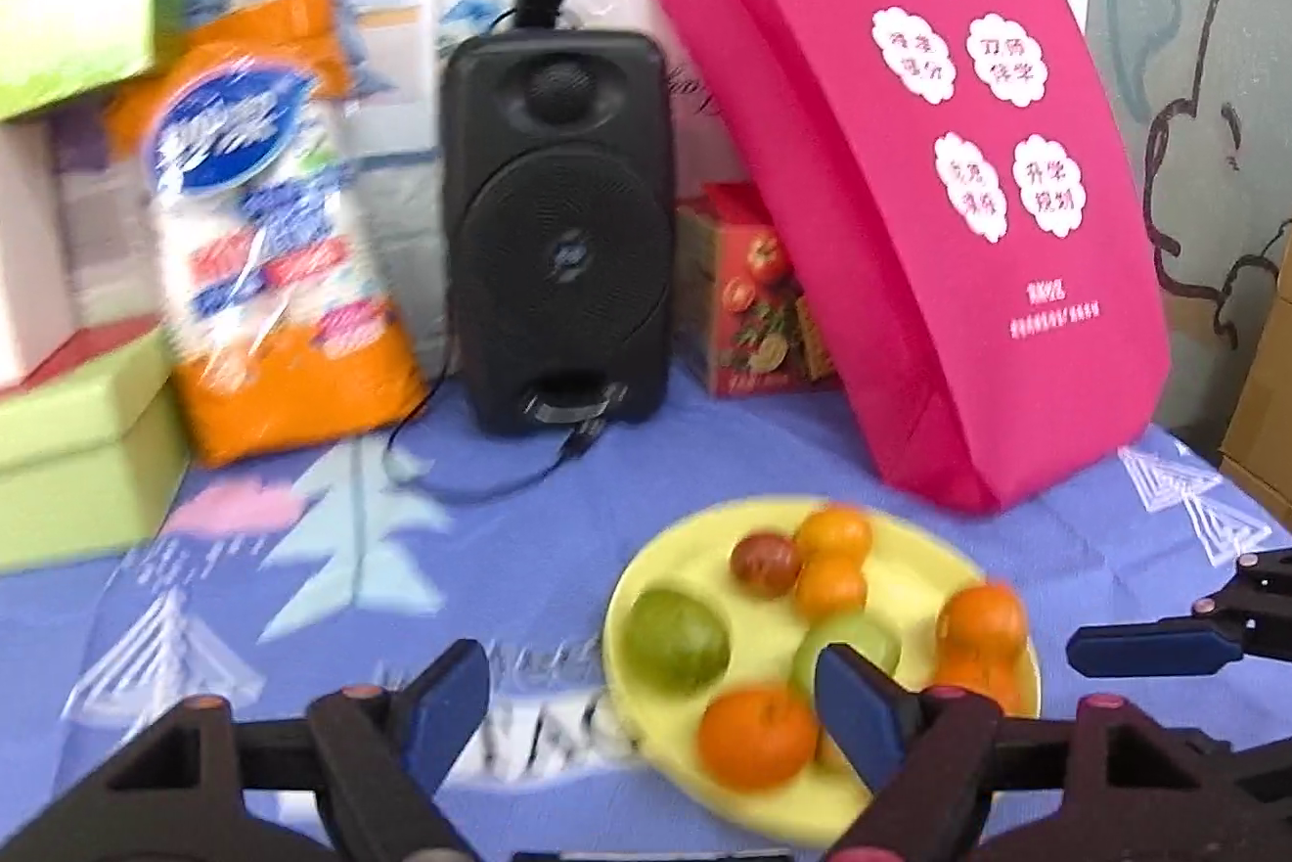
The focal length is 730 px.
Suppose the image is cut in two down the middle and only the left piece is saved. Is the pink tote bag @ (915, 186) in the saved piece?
no
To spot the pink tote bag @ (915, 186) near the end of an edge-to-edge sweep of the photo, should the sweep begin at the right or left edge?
left
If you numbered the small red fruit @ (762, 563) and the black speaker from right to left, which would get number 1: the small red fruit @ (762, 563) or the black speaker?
the small red fruit
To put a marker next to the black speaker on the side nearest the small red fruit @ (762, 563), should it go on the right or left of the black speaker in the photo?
right
